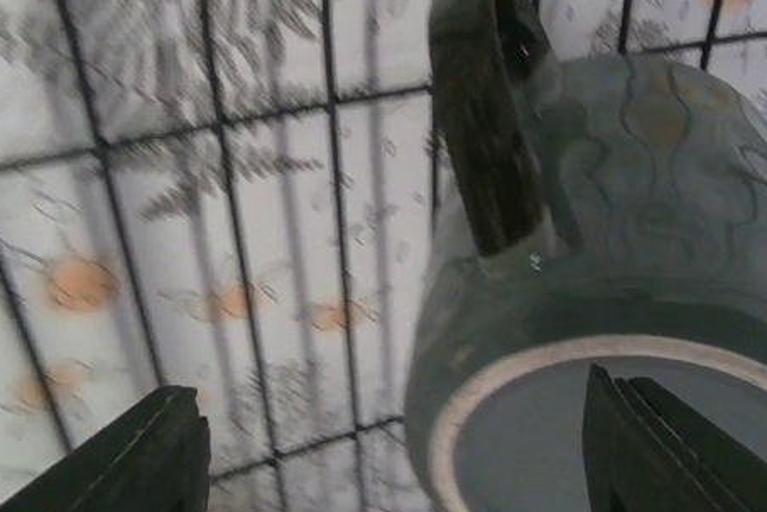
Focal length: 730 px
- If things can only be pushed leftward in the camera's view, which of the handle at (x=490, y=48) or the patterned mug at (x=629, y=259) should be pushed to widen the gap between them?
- The handle
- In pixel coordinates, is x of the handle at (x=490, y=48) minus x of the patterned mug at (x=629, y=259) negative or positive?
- Negative
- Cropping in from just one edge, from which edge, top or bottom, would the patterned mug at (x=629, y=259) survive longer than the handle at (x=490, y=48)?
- Top
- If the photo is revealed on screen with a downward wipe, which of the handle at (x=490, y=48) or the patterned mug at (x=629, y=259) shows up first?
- The handle
